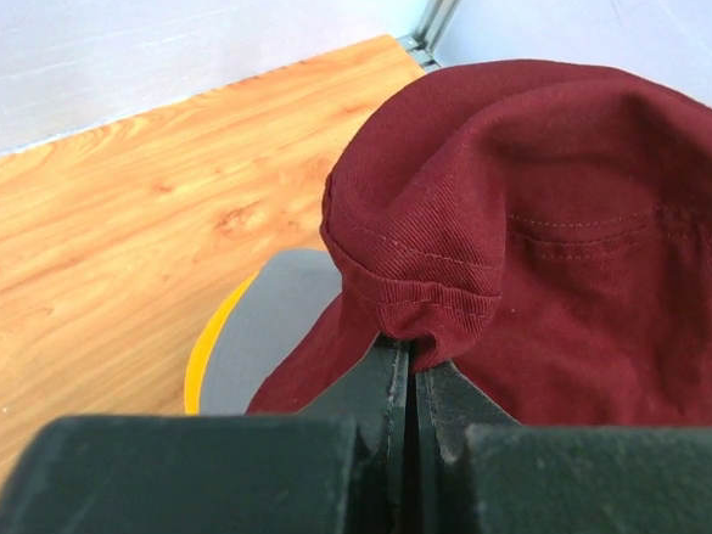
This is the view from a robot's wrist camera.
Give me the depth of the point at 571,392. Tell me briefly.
Somewhere near 6.1 inches.

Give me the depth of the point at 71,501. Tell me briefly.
Somewhere near 1.3 inches.

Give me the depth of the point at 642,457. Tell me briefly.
Somewhere near 1.2 inches.

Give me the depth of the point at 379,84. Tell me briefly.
Somewhere near 26.9 inches.

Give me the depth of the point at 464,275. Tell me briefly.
Somewhere near 4.3 inches.

